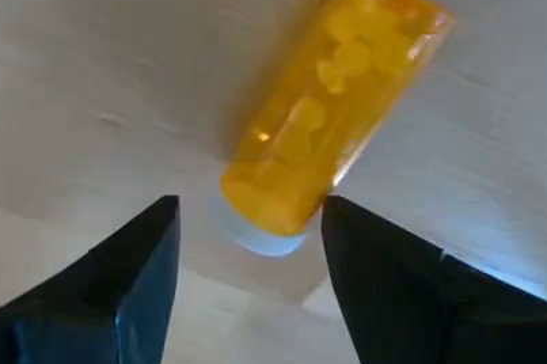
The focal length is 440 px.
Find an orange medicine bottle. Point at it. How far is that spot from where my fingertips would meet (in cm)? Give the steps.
Where the fingertips would meet: pixel (257, 211), depth ≈ 10.9 cm
Orange medicine bottle: pixel (334, 97), depth ≈ 9.4 cm
Ahead = object depth - fingertip depth = 9.4 - 10.9 = -1.5 cm
Right of the fingertips ≈ 1.5 cm
Down from the fingertips ≈ -2.7 cm
Distance = sqrt(ahead^2 + right^2 + down^2) = sqrt((-1.5)^2 + 1.5^2 + (-2.7)^2) = 3.4 cm
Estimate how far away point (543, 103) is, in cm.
10.4
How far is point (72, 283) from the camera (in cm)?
6.2
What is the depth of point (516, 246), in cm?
13.0
